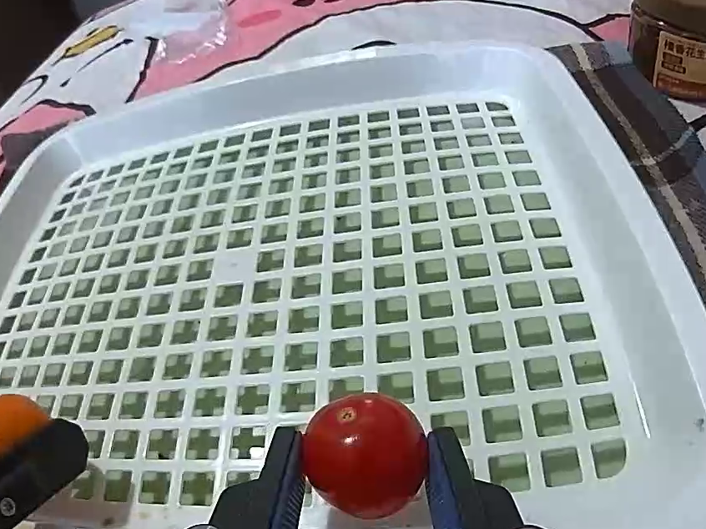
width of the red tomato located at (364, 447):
27 millimeters.
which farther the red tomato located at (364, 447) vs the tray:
The tray.
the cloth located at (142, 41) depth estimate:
455 millimeters.
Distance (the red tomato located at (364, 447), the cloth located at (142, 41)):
522 millimeters.
